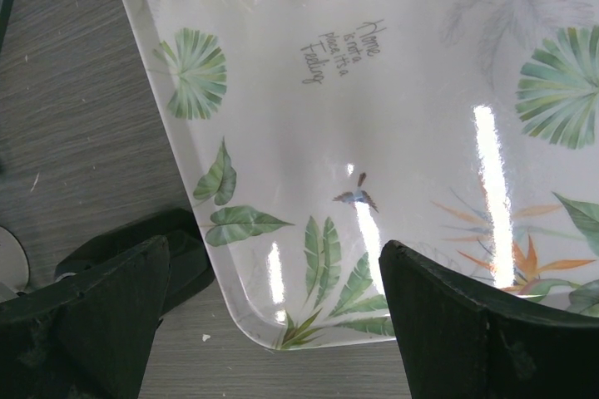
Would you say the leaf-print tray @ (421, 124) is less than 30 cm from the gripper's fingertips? yes
